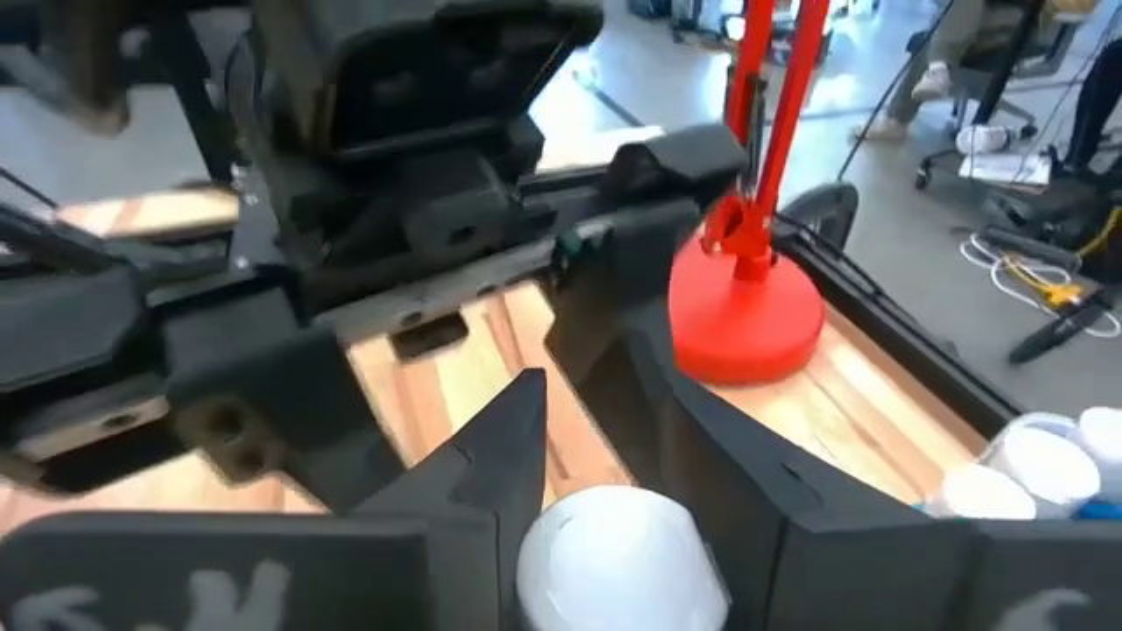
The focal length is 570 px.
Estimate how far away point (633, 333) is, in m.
0.141
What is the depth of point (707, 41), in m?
4.271
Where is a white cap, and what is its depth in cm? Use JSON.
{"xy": [617, 572], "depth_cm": 7.0}
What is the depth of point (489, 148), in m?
0.133
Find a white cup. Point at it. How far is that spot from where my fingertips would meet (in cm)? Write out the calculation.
Where the fingertips would meet: at (611, 415), depth ≈ 10.9 cm
White cup: at (979, 493), depth ≈ 18.5 cm
Forward = object depth - fingertip depth = 18.5 - 10.9 = 7.6 cm
Right of the fingertips ≈ 12.9 cm
Down from the fingertips ≈ 3.9 cm
Straight-line distance = √(forward² + right² + down²) = √(7.6² + 12.9² + 3.9²) = 15.5 cm
